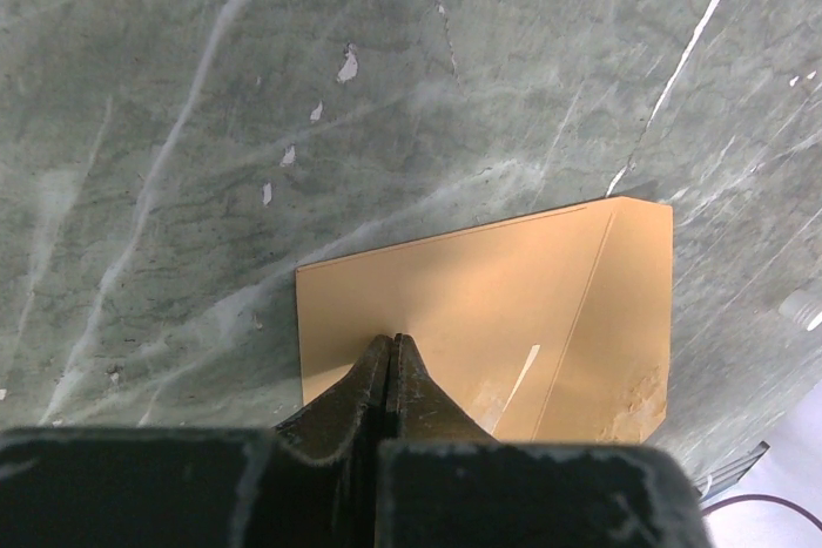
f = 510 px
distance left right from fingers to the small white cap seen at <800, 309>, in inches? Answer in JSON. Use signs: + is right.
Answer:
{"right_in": 10.1}
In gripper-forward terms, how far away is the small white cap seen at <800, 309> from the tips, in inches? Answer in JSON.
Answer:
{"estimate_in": 4.5}
